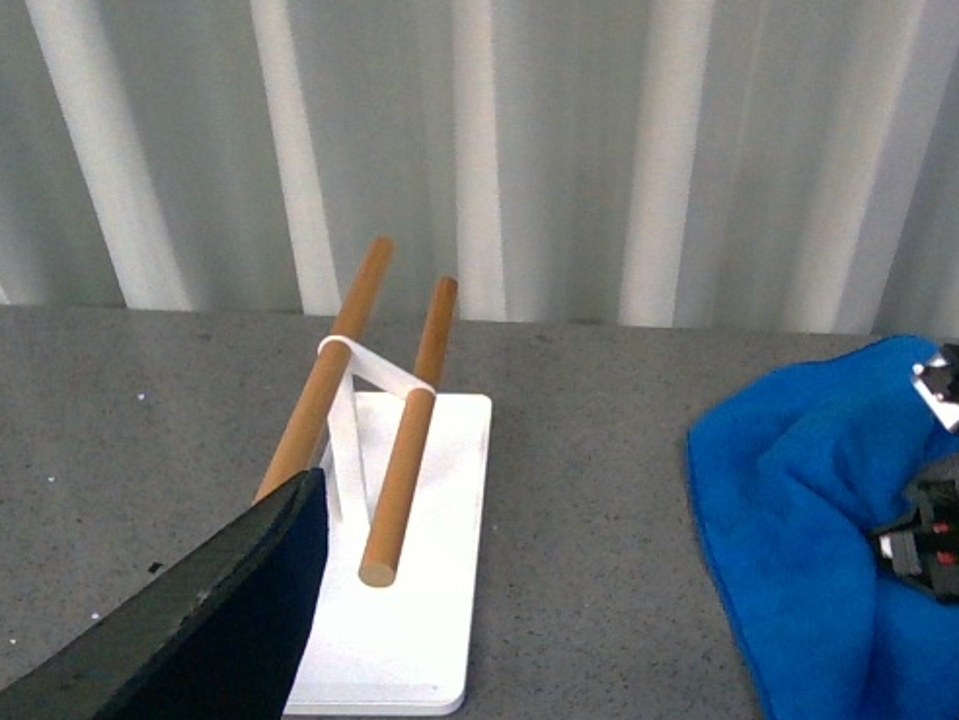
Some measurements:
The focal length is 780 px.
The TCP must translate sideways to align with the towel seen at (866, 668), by 138 mm to the right.
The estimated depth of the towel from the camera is 379 mm.
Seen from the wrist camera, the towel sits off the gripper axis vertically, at 259 mm down.
